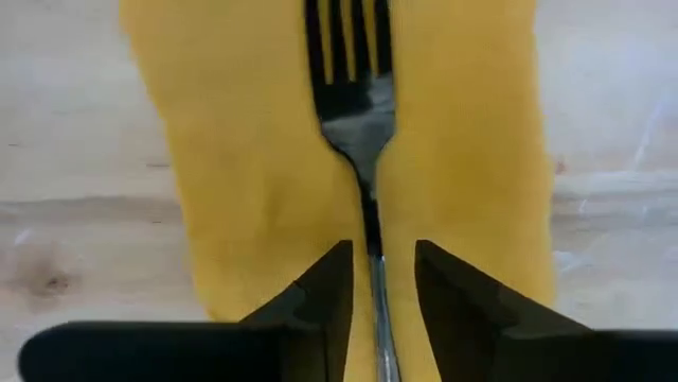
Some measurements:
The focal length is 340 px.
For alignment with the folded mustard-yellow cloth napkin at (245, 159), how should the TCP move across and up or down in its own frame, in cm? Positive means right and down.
[-4.6, -2.4]
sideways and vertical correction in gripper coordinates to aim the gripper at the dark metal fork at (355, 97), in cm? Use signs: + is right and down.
[-0.5, -4.6]
